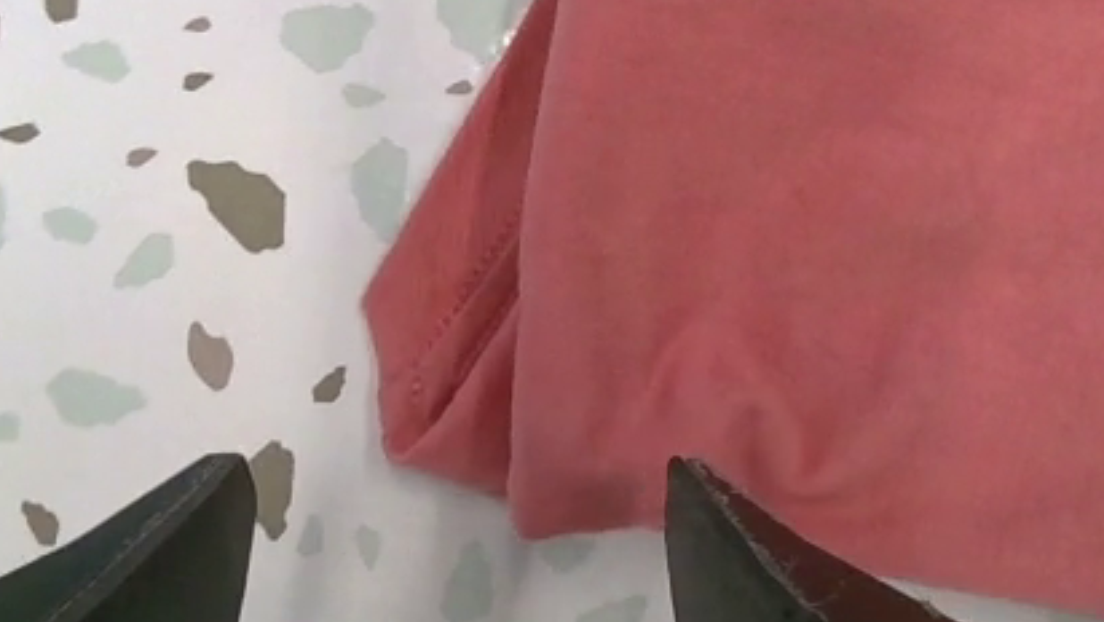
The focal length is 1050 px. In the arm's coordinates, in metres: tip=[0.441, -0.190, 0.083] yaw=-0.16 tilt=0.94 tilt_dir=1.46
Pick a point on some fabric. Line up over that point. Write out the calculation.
Fabric: pixel (899, 178)
Spot straight below the gripper: (483, 460)
Error right in the picture ≈ 0.078 m
Error up in the picture ≈ 0.053 m
Picture right, in the arm's axes = (cos(yaw), sin(yaw)) = (cos(-0.16), sin(-0.16)) = (0.987, -0.159)
Picture up, in the arm's axes = (-sin(yaw), cos(yaw)) = (0.159, 0.987)
Move = error right * picture right + error up * picture up = 0.078 * (0.987, -0.159) + 0.053 * (0.159, 0.987) = (0.085, 0.040) m
Target = tip + move = (0.441, -0.190) + (0.085, 0.040) = (0.526, -0.150) m
Distance to move = sqrt(0.085^2 + 0.040^2) = 0.094 m
Lined up before moving (within 0.02 m)? 0.094 >= 0.02, so no
